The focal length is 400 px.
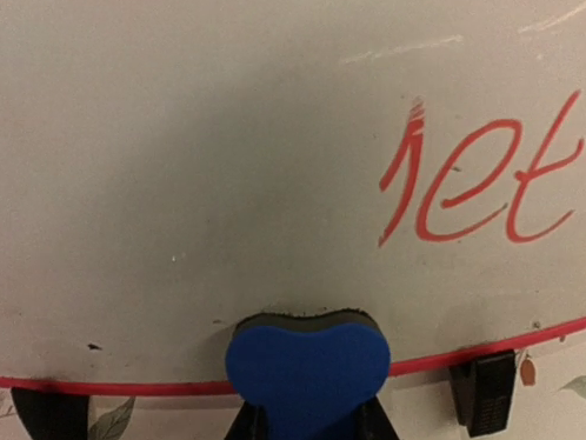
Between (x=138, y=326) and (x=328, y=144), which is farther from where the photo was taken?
(x=138, y=326)

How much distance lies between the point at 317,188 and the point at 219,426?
10.0cm

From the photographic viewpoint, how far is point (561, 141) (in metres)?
0.077

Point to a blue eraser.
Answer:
[307,364]

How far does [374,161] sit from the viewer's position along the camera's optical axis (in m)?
0.079

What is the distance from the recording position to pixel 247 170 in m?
0.079

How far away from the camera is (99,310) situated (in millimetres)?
100

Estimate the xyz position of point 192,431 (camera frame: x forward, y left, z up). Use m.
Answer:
(0.130, 0.037, -0.077)

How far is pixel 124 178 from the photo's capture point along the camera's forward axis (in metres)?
0.079

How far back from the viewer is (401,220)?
0.284ft

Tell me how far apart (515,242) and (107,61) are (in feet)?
0.334

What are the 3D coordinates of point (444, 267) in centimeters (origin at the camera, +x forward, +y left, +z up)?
(9.4, -3.7, -1.2)

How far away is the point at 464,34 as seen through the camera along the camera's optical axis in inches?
2.55

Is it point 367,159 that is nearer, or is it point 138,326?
point 367,159

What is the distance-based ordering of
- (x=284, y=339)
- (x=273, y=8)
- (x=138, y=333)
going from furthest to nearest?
1. (x=138, y=333)
2. (x=284, y=339)
3. (x=273, y=8)

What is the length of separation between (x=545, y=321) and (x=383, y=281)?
6.4 cm

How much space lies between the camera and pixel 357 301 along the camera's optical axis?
100mm

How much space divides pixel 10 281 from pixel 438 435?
5.77 inches
